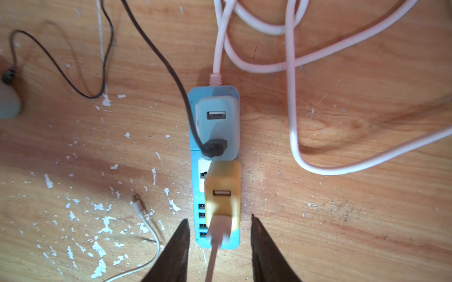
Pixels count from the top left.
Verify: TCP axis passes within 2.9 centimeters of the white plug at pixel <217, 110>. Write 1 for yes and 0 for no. 0
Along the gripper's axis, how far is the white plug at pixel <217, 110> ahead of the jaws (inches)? Approximately 1.4 inches.
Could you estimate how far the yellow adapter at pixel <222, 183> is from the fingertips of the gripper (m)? Approximately 0.025 meters.
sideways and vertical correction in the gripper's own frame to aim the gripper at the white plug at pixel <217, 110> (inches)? Left by 0.1 inches / up by 2.2 inches.
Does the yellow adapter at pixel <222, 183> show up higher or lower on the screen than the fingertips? Higher.
